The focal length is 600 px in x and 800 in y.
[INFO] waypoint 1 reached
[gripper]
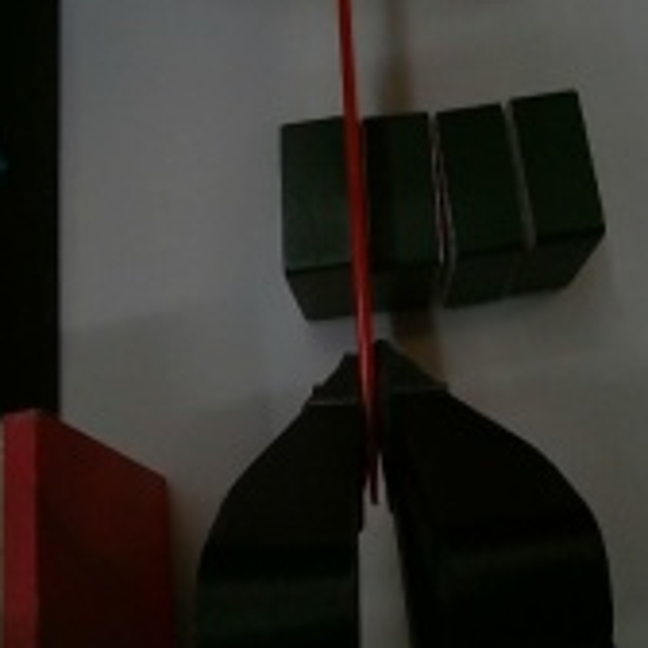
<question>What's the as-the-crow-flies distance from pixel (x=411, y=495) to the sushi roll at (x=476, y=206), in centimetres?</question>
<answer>About 8.6 cm</answer>
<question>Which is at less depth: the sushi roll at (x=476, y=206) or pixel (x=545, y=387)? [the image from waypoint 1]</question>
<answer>The sushi roll at (x=476, y=206)</answer>
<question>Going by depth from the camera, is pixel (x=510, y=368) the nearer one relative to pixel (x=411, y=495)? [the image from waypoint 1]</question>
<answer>Nope</answer>
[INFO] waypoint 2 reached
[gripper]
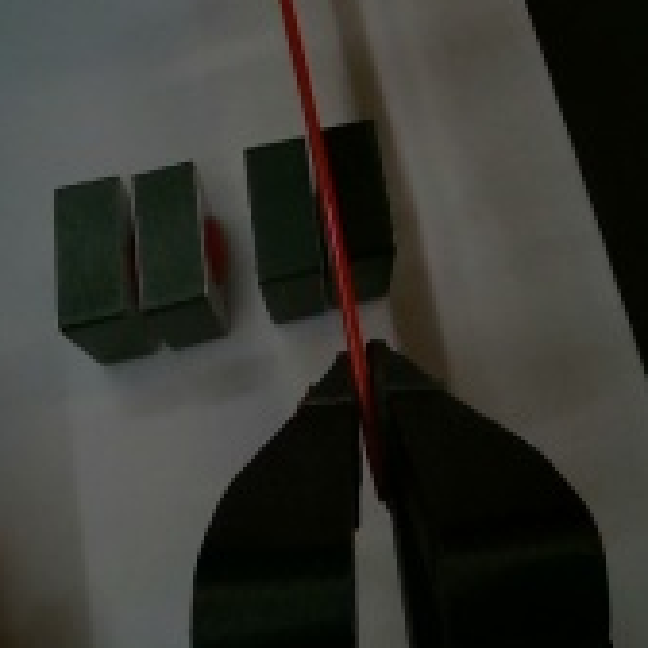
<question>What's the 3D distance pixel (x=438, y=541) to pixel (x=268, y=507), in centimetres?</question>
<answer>About 2.3 cm</answer>
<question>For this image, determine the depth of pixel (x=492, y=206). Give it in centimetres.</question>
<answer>About 22.6 cm</answer>
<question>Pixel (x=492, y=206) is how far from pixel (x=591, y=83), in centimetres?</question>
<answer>About 6.3 cm</answer>
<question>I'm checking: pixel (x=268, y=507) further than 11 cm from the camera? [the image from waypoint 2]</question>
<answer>Nope</answer>
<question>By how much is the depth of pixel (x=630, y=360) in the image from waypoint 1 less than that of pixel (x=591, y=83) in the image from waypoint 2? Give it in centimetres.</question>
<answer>5.0 cm</answer>
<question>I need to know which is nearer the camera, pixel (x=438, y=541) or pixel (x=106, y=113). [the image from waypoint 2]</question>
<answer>Pixel (x=438, y=541)</answer>
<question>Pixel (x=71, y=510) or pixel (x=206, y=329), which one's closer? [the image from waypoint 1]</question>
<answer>Pixel (x=71, y=510)</answer>
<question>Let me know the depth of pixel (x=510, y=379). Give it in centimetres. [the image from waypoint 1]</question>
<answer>About 19.1 cm</answer>
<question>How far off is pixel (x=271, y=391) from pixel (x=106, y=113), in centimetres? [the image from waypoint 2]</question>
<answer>About 11.4 cm</answer>
